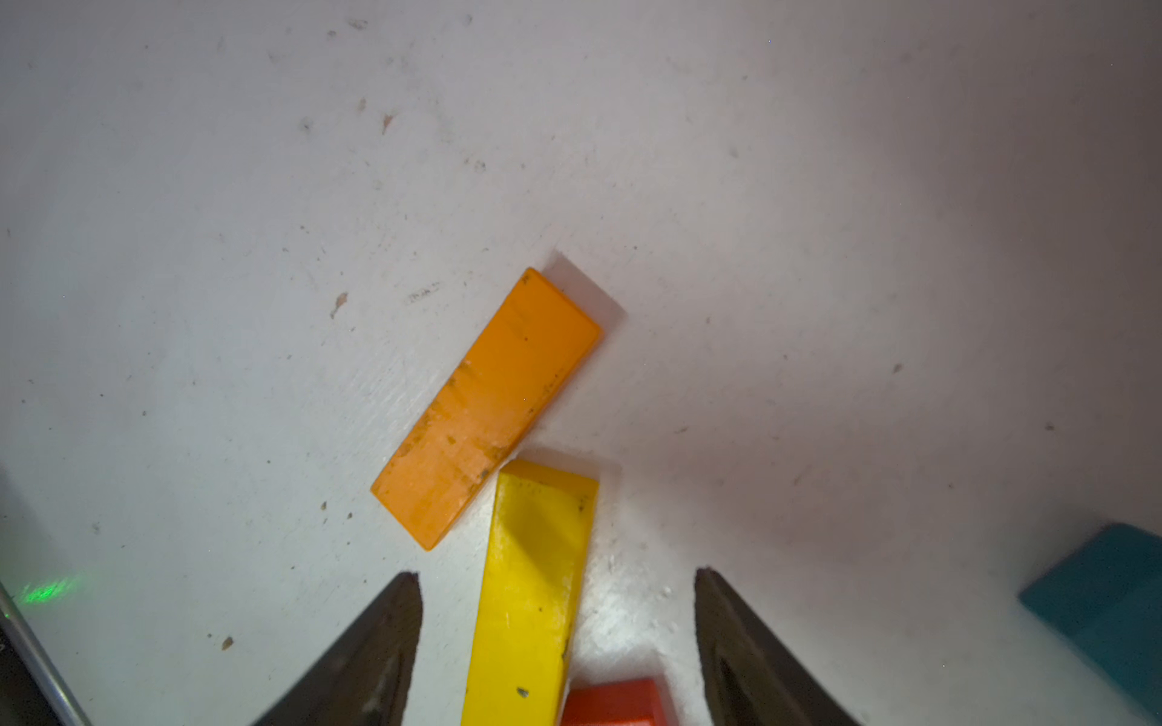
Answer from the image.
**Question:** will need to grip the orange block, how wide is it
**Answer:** 2.9 centimetres, roughly.

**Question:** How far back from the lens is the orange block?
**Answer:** It's about 12.5 centimetres away.

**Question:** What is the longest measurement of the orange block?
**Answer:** I'd put the orange block at 8.7 centimetres.

